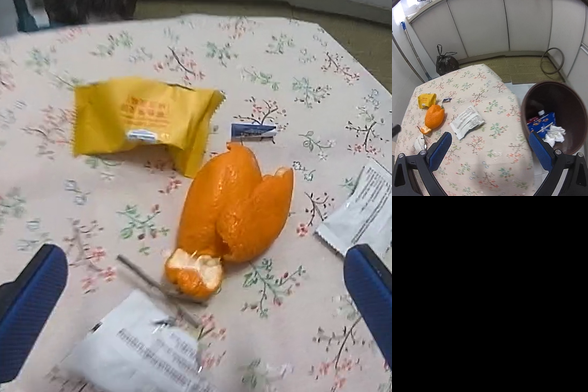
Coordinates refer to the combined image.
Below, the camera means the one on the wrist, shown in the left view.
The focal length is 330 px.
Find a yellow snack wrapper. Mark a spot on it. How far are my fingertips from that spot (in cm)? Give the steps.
Where the fingertips would meet: at (203, 242), depth ~ 13.1 cm
Yellow snack wrapper: at (139, 124), depth ~ 24.6 cm
Forward = object depth - fingertip depth = 24.6 - 13.1 = 11.5 cm
Right of the fingertips ~ -4.9 cm
Down from the fingertips ~ -5.9 cm
Straight-line distance = sqrt(forward**2 + right**2 + down**2) = sqrt(11.5**2 + (-4.9)**2 + (-5.9)**2) = 13.8 cm
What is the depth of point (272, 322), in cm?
21.6
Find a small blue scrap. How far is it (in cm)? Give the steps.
Position in the image: (252, 131)
Edge pixels: (231, 131), (276, 131)
Apparent size = 276 - 231 = 45 px
True size ~ 4.3 cm
Distance from the camera = focal length * true size / apparent size = 330 * 4.3 / 45 = 31.5 cm
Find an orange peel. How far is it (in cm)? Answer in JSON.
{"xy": [235, 210], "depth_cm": 21.4}
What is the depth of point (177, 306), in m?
0.22
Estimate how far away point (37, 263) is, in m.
0.09
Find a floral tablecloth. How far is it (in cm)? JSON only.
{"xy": [5, 194], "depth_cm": 23.9}
